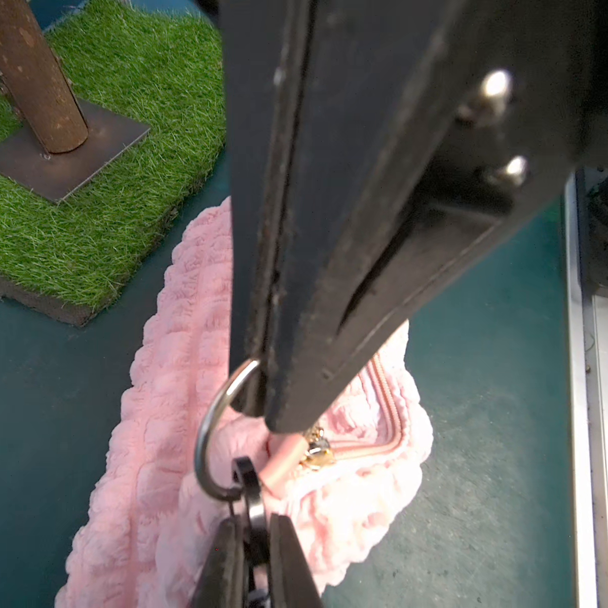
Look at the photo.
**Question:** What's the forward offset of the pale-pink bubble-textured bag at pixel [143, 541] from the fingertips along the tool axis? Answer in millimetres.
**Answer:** 11 mm

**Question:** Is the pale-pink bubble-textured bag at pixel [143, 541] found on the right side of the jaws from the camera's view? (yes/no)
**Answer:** No

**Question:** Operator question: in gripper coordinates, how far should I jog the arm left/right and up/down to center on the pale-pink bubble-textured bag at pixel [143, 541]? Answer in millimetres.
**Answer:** Left: 41 mm, then down: 29 mm

